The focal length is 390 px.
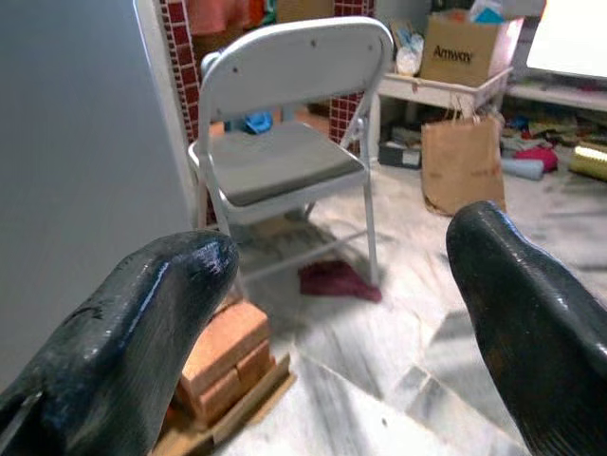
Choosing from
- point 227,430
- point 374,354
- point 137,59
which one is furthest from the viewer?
point 374,354

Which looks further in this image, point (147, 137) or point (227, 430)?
point (227, 430)

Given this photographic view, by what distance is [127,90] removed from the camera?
0.520 meters

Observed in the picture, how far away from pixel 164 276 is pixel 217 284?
22 millimetres

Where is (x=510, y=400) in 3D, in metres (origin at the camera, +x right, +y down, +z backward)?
(0.041, 0.034, -0.074)

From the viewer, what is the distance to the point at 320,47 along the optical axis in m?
0.716

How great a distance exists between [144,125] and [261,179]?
38.8 cm

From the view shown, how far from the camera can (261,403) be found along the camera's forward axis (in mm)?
878

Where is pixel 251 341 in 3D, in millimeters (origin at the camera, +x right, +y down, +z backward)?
(-110, 252, -826)

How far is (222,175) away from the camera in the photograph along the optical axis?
0.934 meters

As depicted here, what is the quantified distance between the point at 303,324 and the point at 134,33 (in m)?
0.807

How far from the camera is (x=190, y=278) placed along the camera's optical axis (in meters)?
0.078

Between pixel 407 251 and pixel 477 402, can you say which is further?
pixel 407 251

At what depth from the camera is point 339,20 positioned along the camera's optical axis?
0.708m

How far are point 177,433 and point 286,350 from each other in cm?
31.6

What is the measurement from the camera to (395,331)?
1.047m

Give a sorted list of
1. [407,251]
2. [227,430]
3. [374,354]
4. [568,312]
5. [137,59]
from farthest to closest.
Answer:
[407,251] > [374,354] > [227,430] > [137,59] > [568,312]

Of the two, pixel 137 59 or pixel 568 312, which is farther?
pixel 137 59

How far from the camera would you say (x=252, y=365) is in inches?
33.52

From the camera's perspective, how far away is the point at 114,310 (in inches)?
2.38

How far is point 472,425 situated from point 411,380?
156 millimetres

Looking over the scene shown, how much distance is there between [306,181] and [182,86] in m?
0.434

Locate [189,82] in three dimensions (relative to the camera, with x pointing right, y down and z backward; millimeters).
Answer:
(-306, -382, -1027)
